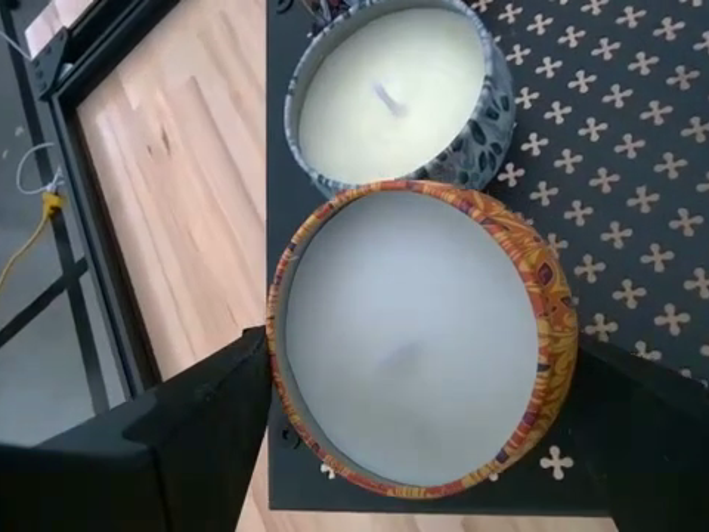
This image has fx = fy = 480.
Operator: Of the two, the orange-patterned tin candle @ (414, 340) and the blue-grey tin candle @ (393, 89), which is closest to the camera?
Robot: the orange-patterned tin candle
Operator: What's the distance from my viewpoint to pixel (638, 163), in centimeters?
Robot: approximately 12.4 cm
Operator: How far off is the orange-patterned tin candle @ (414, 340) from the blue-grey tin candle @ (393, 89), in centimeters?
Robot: approximately 6.9 cm
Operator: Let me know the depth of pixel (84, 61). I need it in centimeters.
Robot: approximately 49.6 cm
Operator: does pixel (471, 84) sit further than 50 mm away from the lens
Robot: yes
